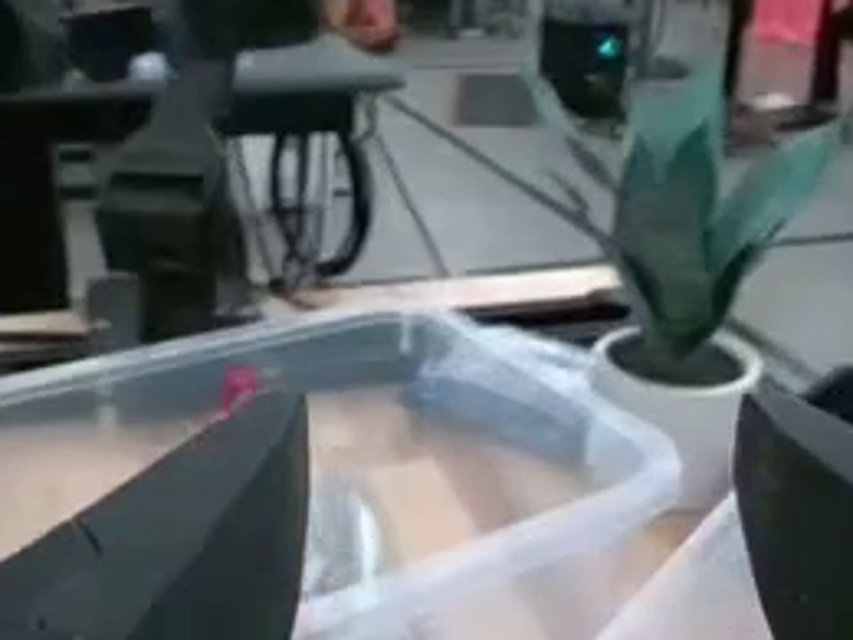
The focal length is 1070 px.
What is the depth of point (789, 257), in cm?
370.0
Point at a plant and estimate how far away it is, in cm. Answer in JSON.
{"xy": [687, 237], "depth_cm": 56.8}
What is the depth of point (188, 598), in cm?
6.9
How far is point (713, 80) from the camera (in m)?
0.61
